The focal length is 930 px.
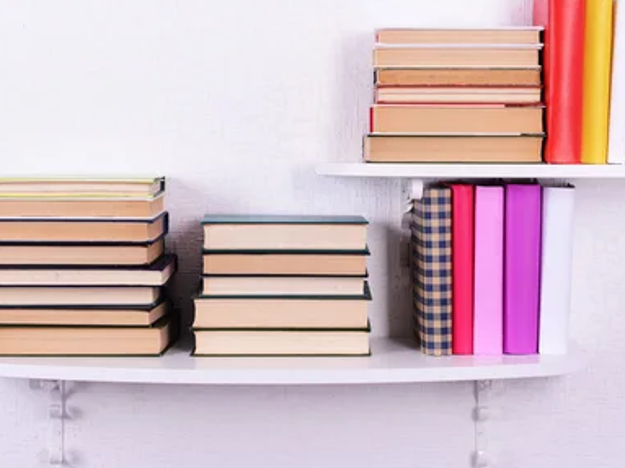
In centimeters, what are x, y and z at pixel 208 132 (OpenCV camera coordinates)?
(-16, -15, 139)

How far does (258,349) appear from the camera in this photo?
4.13ft

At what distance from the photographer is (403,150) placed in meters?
1.24

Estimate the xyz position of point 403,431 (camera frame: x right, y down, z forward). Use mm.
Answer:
(140, 301, 1417)

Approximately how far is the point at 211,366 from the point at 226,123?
1.24ft

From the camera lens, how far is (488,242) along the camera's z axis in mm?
1254

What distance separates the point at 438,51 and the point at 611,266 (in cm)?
44

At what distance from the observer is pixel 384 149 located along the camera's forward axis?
1.24 metres

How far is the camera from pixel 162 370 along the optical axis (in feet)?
3.97

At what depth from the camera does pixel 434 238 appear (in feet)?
4.08

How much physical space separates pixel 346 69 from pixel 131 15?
1.08ft

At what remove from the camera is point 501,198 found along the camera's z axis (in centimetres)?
125

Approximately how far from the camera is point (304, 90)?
4.53 ft

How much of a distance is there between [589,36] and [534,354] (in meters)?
0.44

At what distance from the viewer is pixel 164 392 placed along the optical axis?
143 centimetres

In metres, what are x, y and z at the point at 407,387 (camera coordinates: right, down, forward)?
(0.15, 0.23, 1.42)

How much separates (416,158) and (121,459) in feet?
2.11

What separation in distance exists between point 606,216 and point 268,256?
0.53 m
